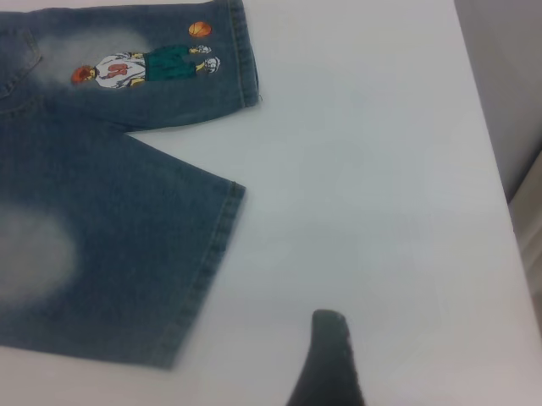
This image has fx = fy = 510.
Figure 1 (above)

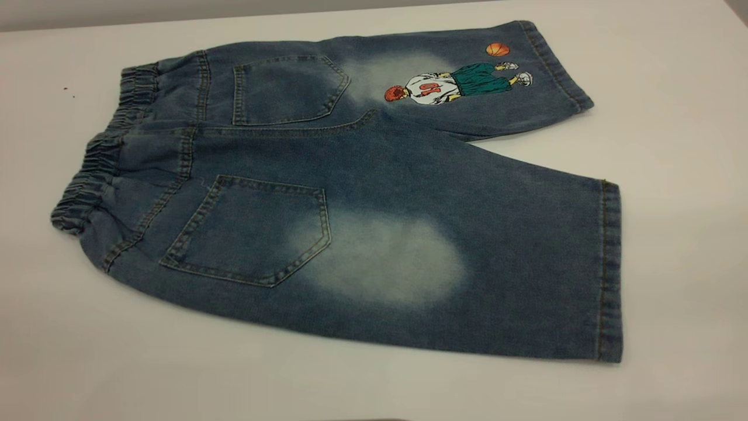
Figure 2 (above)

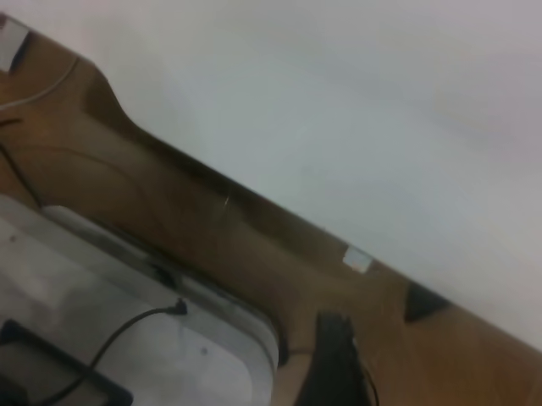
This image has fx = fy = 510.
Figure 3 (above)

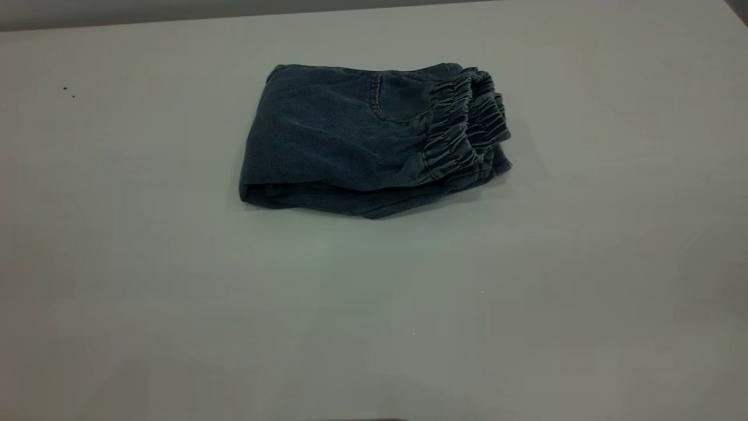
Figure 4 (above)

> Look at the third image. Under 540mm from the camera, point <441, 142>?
yep
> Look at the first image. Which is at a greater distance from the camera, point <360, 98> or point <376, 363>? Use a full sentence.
Of point <360, 98> and point <376, 363>, the camera is farther from point <360, 98>.
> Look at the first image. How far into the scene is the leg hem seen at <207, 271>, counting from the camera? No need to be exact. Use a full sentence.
In camera coordinates, the leg hem seen at <207, 271> has a depth of 473mm.
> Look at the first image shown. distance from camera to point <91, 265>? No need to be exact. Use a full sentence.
Point <91, 265> sits 479mm from the camera.
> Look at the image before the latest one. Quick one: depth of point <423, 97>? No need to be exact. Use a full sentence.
Point <423, 97> is at a depth of 384mm.
